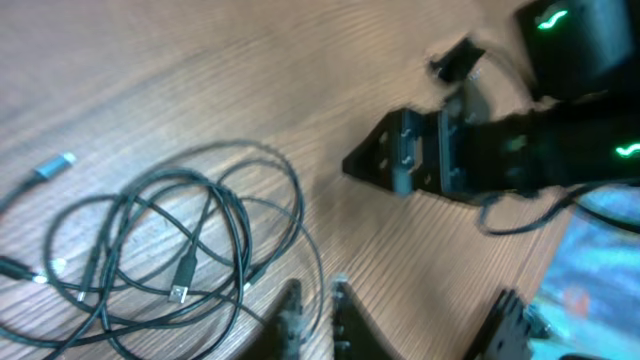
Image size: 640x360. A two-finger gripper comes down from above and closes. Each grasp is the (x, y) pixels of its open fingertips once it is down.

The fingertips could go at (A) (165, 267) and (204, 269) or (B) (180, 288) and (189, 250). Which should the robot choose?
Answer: A

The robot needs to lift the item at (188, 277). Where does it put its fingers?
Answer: [[146, 266], [219, 282]]

